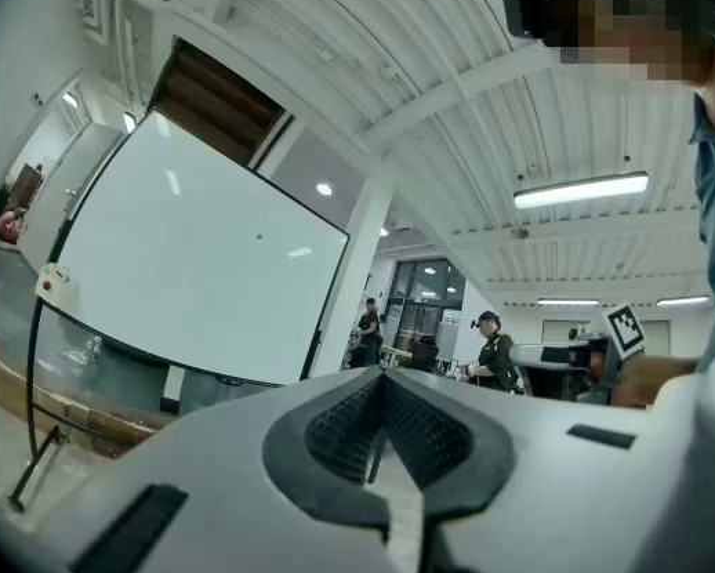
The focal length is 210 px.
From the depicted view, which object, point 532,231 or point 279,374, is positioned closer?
point 279,374

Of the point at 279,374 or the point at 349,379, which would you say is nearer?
the point at 349,379

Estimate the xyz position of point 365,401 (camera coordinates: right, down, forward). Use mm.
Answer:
(3, 53, 92)

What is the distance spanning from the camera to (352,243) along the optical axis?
1.701 metres

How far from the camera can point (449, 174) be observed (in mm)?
1727

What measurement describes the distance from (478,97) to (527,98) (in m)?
0.357

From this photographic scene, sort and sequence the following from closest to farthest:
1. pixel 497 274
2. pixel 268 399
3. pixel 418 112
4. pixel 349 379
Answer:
pixel 268 399, pixel 349 379, pixel 418 112, pixel 497 274

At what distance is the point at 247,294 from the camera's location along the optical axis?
90.4 cm

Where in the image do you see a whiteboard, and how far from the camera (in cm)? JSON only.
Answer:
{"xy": [188, 258], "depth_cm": 72.6}

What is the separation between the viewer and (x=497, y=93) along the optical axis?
0.882 metres

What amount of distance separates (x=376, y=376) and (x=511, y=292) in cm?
411.7

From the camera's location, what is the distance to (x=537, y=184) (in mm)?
1372

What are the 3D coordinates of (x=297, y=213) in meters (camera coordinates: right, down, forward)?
(-0.321, -0.380, 1.047)

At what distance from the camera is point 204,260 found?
2.533ft

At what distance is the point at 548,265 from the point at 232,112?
4.276 meters

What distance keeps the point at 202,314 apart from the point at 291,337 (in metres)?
0.441

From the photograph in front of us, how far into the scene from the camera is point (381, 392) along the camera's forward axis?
10.3 centimetres

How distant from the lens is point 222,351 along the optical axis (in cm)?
83.4
